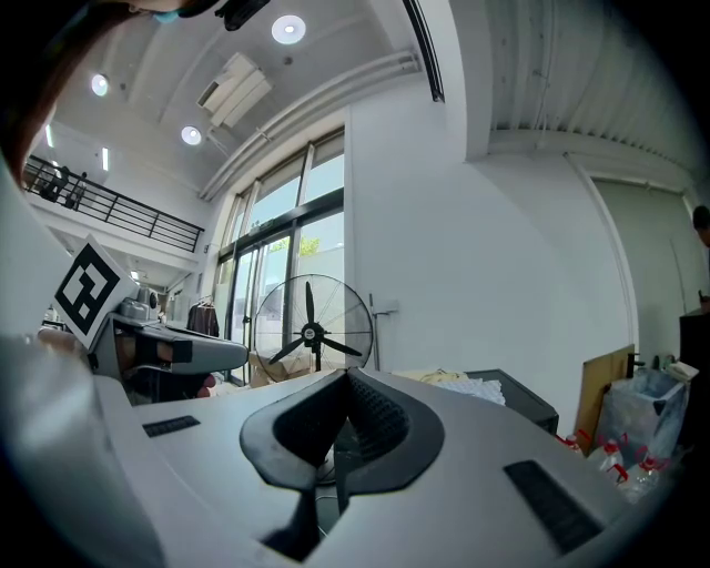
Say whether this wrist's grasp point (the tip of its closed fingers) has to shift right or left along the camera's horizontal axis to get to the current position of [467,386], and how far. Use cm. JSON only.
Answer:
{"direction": "right", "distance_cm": 38.7}

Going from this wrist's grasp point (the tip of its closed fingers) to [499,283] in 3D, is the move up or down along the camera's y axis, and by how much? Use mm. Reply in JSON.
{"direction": "up", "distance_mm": 70}

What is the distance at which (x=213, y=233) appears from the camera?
3.158 meters

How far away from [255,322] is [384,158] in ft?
8.394

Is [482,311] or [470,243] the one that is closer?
[482,311]

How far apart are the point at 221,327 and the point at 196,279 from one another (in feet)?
5.202

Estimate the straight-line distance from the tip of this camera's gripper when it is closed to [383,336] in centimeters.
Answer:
107.4

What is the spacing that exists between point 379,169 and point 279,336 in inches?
85.49

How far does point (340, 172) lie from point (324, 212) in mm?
675

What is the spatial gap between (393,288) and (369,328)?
326mm

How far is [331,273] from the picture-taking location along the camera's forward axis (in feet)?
5.953

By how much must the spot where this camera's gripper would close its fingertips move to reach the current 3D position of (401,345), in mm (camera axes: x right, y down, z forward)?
(332, 340, 943)

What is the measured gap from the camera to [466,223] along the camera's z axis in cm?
100.0

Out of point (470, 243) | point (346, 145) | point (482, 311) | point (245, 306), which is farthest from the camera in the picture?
point (245, 306)

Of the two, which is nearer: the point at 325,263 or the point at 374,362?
the point at 374,362

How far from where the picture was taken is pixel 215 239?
322.0 cm

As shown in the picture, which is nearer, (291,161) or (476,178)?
(476,178)

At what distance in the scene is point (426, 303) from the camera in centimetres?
103.2

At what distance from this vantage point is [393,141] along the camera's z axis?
141.5 cm

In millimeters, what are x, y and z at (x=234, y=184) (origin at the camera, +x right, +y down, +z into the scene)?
(-2865, -2486, 3244)

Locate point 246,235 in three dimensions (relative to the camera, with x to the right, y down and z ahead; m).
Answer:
(-1.939, -0.933, 2.743)

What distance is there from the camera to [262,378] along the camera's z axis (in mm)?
1316

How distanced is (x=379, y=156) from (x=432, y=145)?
1.713 ft

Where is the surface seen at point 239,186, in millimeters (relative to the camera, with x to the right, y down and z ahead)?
(-2813, -2481, 3367)

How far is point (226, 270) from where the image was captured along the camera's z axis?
3.074 meters

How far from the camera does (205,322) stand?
2.344m

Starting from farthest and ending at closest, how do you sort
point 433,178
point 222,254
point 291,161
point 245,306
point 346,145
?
point 222,254 > point 291,161 > point 245,306 > point 346,145 > point 433,178
